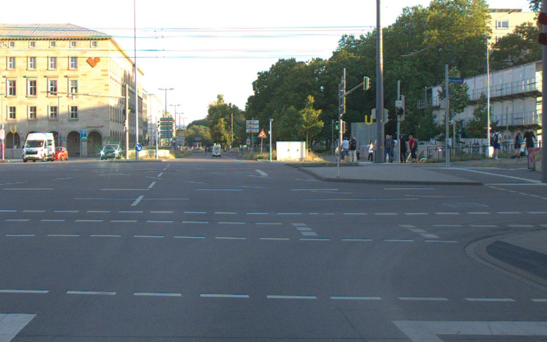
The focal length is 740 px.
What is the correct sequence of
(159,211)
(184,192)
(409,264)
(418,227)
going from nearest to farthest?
(409,264)
(418,227)
(159,211)
(184,192)

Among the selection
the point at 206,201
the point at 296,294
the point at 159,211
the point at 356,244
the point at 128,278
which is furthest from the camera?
the point at 206,201

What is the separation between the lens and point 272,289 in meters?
8.17

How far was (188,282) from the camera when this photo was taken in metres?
8.35

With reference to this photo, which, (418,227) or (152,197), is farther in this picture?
(152,197)

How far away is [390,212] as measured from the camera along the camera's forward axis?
16594mm

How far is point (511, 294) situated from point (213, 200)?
453 inches

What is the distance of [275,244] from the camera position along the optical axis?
1160cm

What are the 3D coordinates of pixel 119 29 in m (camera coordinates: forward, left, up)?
(34.81, 7.32, 6.43)

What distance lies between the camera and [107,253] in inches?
404

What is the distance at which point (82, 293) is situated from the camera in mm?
7600

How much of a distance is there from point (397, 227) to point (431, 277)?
498cm

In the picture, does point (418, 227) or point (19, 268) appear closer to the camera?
point (19, 268)

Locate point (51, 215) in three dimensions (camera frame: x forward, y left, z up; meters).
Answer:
(15.24, 4.63, -0.88)

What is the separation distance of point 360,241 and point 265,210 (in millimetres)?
4903

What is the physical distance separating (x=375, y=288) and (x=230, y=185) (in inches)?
636

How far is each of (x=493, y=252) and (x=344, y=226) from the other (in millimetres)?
3426

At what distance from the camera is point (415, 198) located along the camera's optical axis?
1961cm

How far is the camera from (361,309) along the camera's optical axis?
7.28 meters

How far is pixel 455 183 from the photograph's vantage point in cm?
2453

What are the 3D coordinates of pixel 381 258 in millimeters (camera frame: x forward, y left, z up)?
(10529, -1499, -1160)

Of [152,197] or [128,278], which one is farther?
[152,197]

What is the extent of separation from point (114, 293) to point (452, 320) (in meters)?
3.36
